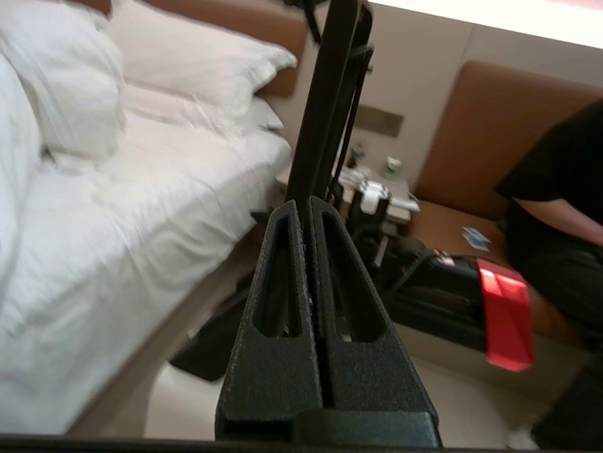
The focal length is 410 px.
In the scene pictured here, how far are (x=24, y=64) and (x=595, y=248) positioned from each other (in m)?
1.420

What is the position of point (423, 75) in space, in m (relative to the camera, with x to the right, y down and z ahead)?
(0.439, -0.548, 1.528)

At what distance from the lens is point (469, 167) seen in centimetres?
155.5

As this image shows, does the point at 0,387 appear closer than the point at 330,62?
No

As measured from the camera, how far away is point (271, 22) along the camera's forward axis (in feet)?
5.115

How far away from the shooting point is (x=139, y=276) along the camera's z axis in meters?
0.749

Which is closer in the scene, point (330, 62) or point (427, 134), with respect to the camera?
point (330, 62)

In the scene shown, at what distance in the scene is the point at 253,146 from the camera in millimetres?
1405

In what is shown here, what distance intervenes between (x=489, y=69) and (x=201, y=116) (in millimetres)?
988

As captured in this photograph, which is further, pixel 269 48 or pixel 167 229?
pixel 269 48

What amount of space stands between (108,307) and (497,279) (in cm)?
61.8

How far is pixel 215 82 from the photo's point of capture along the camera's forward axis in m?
1.387

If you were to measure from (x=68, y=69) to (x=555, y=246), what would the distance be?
130.9 cm

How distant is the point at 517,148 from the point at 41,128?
146.0 cm

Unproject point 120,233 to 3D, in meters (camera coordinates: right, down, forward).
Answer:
(-0.329, 0.012, 0.720)

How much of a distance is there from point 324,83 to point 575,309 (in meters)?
1.138

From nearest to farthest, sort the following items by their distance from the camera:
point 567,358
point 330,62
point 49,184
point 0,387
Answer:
point 330,62 < point 0,387 < point 49,184 < point 567,358

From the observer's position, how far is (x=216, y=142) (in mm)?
1291

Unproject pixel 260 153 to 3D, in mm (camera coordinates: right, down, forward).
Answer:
(-141, -248, 1389)

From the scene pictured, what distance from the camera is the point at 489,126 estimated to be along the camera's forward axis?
149.4 centimetres

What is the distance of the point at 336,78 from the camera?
0.216m

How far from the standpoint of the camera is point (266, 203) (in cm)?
148.9

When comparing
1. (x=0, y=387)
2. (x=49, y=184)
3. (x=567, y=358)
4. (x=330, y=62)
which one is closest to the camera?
(x=330, y=62)
